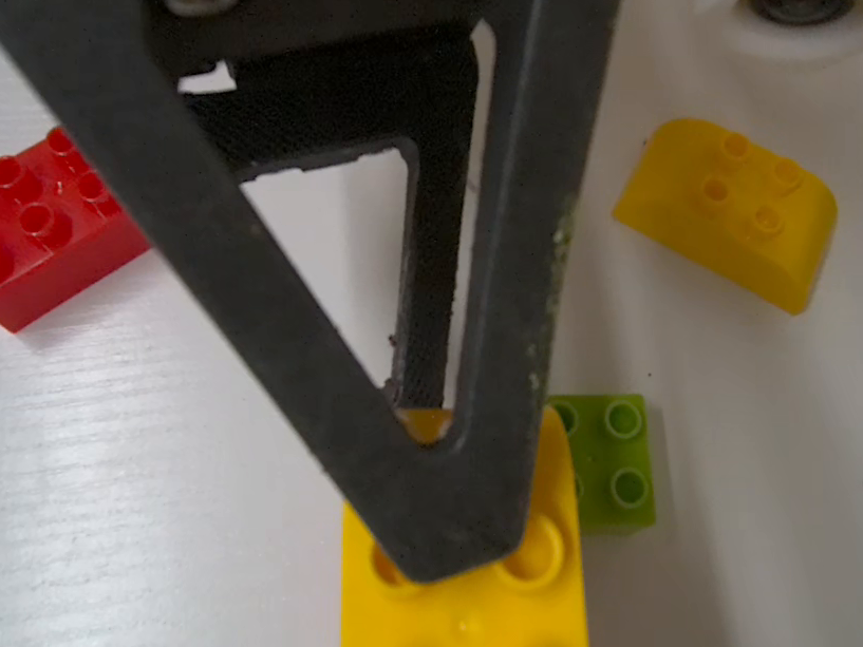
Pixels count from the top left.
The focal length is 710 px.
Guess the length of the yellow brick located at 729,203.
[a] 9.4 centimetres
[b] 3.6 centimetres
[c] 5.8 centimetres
[c]
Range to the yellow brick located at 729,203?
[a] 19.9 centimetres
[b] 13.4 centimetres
[a]
